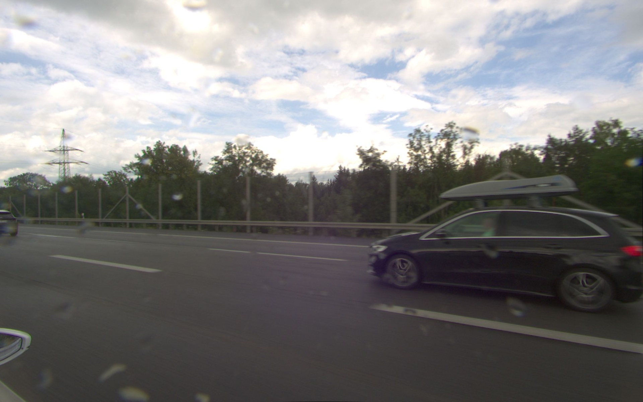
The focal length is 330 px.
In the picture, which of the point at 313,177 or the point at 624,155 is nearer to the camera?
the point at 313,177

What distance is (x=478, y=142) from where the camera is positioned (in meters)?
50.2

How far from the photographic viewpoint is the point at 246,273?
25.7 ft

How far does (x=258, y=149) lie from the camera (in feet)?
199

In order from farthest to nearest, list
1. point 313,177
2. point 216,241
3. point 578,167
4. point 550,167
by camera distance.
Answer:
point 578,167, point 550,167, point 313,177, point 216,241

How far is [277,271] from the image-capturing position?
801 centimetres

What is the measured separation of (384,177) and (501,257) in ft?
125

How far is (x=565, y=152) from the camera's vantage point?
143 feet

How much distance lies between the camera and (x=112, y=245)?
565 inches

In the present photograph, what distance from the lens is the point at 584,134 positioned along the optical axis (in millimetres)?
50508

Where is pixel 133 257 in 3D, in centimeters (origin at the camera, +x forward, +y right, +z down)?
(1061, -607, 156)

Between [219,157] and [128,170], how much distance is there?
37.8 meters

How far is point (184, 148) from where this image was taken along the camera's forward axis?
258 feet

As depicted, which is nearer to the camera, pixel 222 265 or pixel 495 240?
pixel 495 240

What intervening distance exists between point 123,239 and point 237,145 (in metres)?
43.3

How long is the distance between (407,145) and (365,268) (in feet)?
169

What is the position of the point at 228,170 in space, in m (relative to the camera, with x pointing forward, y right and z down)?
(56.32, -15.95, -6.12)

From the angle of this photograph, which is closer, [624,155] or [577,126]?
[624,155]

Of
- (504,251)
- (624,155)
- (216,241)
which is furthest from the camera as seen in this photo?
(624,155)

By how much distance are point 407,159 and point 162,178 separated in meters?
48.9

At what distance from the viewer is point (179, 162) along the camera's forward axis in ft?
234

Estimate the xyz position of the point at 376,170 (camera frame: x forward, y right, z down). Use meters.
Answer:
(42.91, 7.14, -4.62)

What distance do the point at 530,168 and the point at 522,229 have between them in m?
47.2
